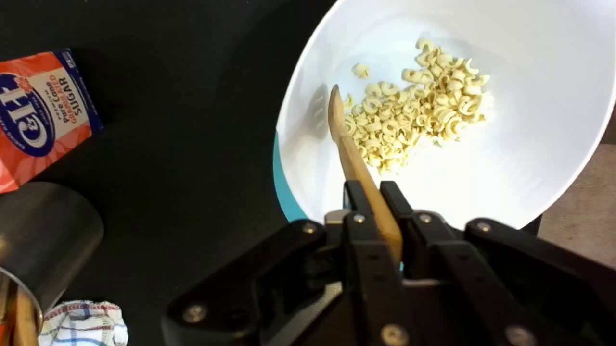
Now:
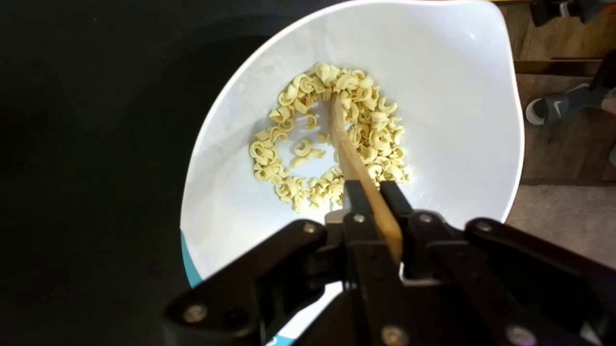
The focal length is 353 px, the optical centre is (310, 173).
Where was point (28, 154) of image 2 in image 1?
[139, 92]
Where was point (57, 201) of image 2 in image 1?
[162, 133]
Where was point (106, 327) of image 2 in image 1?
[201, 244]
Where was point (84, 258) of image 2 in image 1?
[183, 183]
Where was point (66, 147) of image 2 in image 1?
[168, 85]
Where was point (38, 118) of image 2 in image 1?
[146, 60]
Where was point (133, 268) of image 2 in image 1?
[222, 194]
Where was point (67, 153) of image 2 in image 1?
[169, 91]
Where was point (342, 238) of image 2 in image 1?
on the gripper
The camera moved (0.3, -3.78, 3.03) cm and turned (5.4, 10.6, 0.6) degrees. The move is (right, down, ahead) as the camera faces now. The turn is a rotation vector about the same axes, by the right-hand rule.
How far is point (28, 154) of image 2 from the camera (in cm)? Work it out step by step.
Same point in image 1: (139, 92)
Lens distortion: small
Corrected for the turn = (139, 92) rotated by (-5.4, -10.6, -0.6) degrees = (53, 121)
Disparity in y = 121 − 154 = -33 px
Pixels from centre = 121 − 173 = -52 px
Depth = (focal length × move down − pixels from centre × move ahead) ÷ disparity = (353 × (-3.78) − (-52) × 3.03) ÷ (-33) = (-1334.34 − (-157.56)) ÷ (-33) = -1176.78 ÷ (-33) = 35.7 cm
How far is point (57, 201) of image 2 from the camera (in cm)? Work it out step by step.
Same point in image 1: (162, 133)
Lens distortion: small
Corrected for the turn = (162, 133) rotated by (-5.4, -10.6, -0.6) degrees = (79, 166)
Disparity in y = 166 − 201 = -35 px
Pixels from centre = 166 − 173 = -7 px
Depth = (focal length × move down − pixels from centre × move ahead) ÷ disparity = (353 × (-3.78) − (-7) × 3.03) ÷ (-35) = (-1334.34 − (-21.21)) ÷ (-35) = -1313.13 ÷ (-35) = 37.5 cm
